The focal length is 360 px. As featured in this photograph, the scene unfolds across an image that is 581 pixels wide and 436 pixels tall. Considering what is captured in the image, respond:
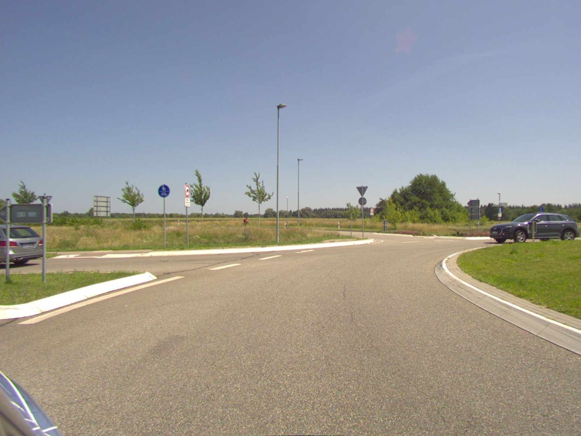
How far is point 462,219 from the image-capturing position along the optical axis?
68376mm

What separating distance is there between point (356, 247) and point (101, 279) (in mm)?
12396

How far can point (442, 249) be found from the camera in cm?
1617

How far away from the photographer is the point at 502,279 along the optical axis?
267 inches

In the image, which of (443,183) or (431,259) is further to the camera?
(443,183)

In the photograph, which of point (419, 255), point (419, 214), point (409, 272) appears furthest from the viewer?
point (419, 214)

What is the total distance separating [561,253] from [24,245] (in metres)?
16.5

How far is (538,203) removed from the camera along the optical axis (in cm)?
3071

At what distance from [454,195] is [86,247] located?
68.8m

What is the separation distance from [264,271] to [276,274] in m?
0.75

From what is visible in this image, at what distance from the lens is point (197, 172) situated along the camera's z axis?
46207 millimetres

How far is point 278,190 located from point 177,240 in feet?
23.3

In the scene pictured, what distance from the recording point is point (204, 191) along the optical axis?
45479 mm

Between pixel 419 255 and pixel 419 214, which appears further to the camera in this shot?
pixel 419 214

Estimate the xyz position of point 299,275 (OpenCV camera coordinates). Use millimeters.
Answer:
(236, 1450, 9449)

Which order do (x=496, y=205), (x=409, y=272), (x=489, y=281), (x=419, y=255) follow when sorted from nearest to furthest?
(x=489, y=281) → (x=409, y=272) → (x=419, y=255) → (x=496, y=205)

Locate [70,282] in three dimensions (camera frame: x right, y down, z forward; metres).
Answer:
(-4.74, 1.35, 8.06)

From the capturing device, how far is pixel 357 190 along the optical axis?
26.3 m

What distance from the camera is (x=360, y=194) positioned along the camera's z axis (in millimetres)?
26266

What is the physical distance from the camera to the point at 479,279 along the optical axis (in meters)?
7.05

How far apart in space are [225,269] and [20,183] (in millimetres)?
59682

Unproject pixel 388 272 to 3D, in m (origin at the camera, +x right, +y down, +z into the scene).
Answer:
(2.64, 1.42, 9.61)

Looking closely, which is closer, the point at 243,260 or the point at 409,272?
the point at 409,272
